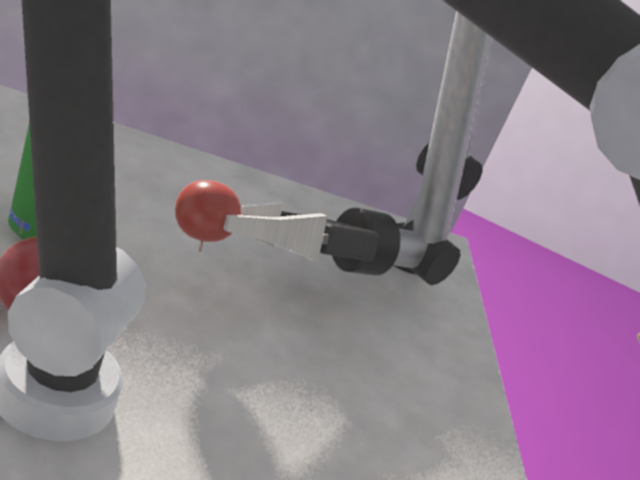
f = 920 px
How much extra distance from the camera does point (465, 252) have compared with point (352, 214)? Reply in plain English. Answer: Point (465, 252) is 9.6 inches farther back.
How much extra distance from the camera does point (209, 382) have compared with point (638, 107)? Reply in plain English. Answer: Point (209, 382) is 13.2 inches farther back.
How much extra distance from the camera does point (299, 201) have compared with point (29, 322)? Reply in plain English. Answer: Point (299, 201) is 20.2 inches farther back.
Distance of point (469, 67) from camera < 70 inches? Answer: yes
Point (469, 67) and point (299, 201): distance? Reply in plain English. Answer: Around 12.7 inches.
